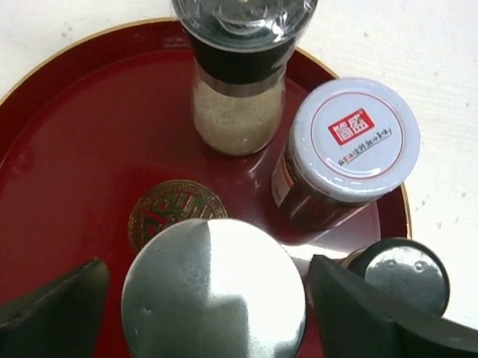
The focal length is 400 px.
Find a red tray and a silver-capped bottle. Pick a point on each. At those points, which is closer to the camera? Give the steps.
Red tray: at (47, 160), depth ≈ 28.9 cm
Silver-capped bottle: at (214, 312), depth ≈ 11.9 cm
Comparison: 11.9 < 28.9
Closer to the camera: silver-capped bottle
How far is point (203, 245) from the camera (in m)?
0.12
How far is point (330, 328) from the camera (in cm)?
12.4
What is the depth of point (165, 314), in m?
0.12
